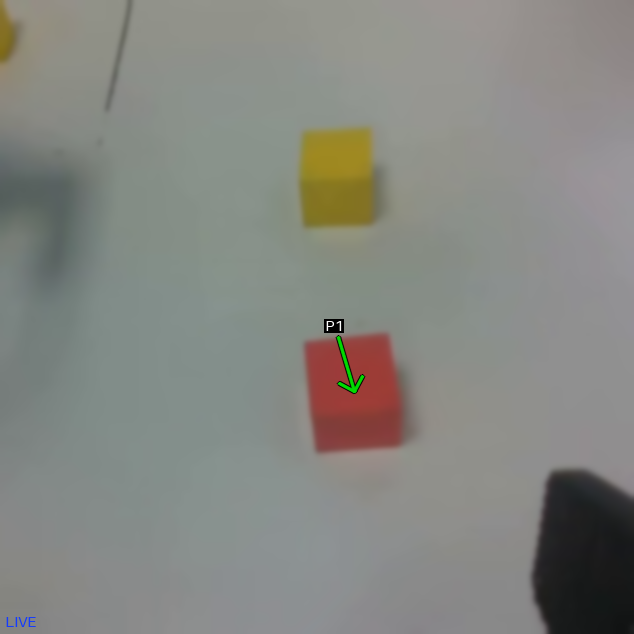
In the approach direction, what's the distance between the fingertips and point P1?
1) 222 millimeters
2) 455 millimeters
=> 1)
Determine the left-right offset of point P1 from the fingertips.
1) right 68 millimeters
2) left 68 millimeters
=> 1)
